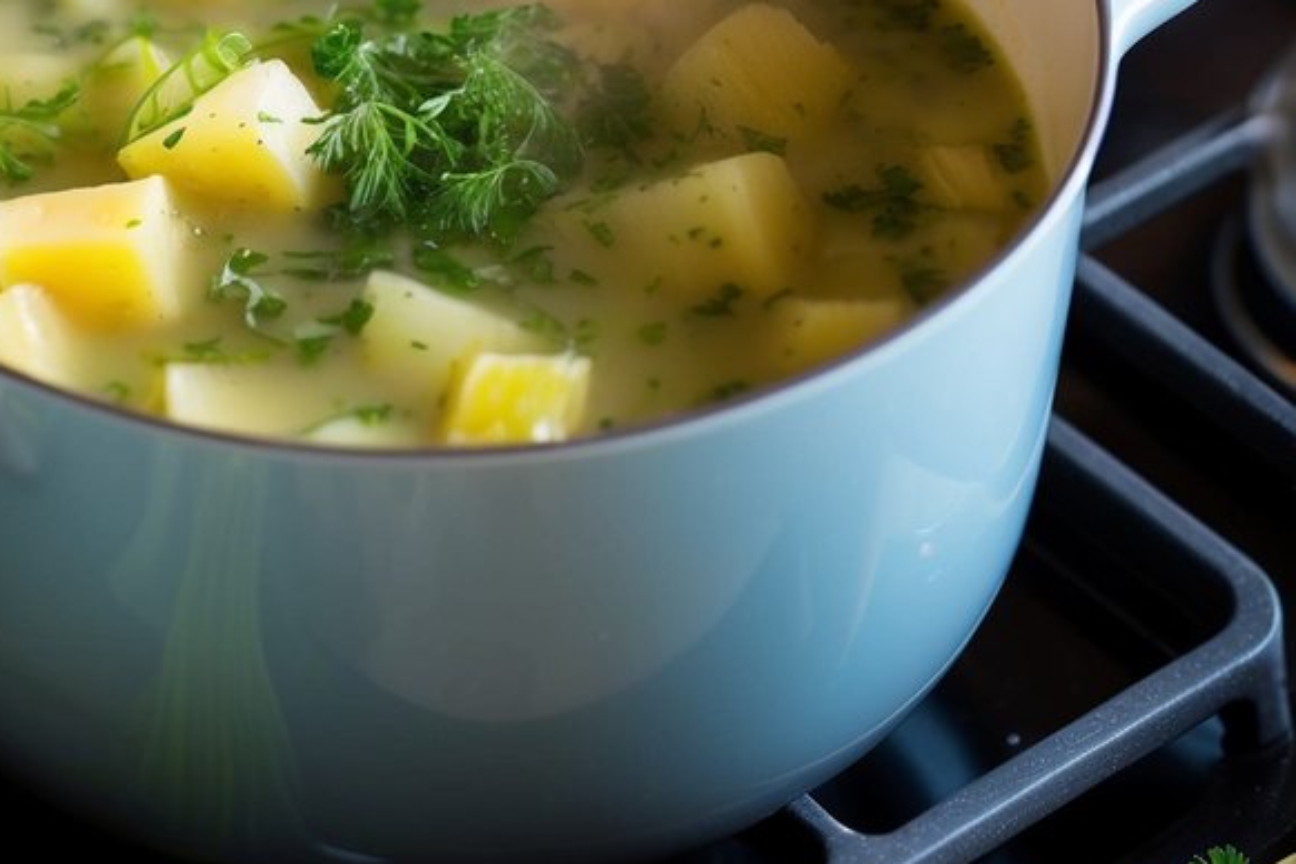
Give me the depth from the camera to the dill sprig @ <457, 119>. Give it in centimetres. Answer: Approximately 92.2 centimetres
